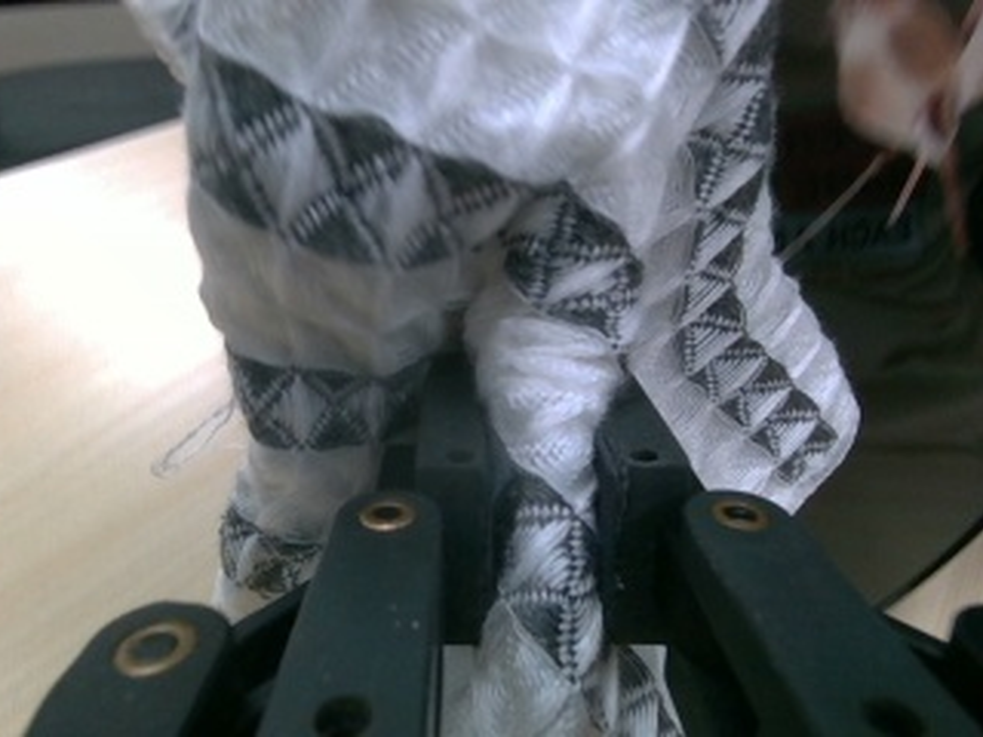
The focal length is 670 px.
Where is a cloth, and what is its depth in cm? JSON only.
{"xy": [483, 158], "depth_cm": 7.3}
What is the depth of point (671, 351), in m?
0.102
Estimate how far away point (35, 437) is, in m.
0.247
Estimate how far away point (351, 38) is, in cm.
7.1
